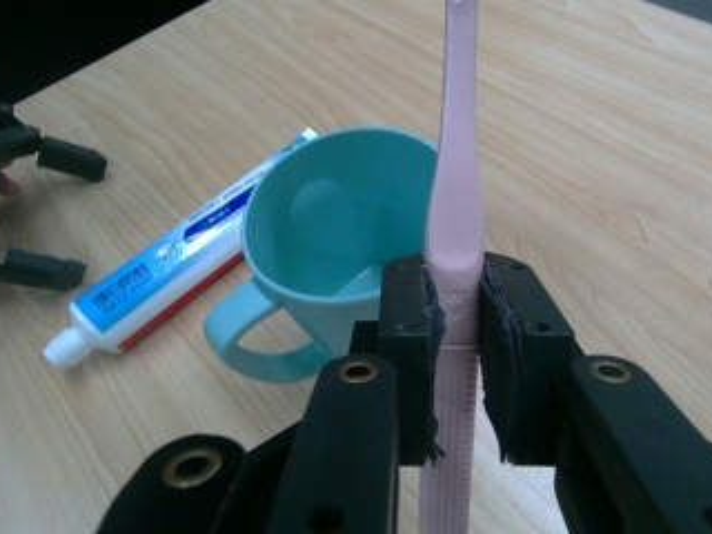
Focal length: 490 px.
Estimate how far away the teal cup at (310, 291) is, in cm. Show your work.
Actual size ≈ 12.1 cm
Opposite edges: (278, 382), (370, 127)
Size in pixels = √((370 − 278)² + (382 − 127)²) = 271 px
Distance from the camera = focal length × actual size / size in pixels = 490 × 12.1 / 271 = 21.9 cm
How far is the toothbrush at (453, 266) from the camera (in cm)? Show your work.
Actual size ≈ 1.0 cm
Opposite edges: (427, 266), (480, 267)
Size in pixels = √((480 − 427)² + (267 − 266)²) = 53 px
Distance from the camera = focal length × actual size / size in pixels = 490 × 1.0 / 53 = 9.2 cm
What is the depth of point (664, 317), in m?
0.254
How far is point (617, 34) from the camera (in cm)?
38.6
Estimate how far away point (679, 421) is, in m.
0.060
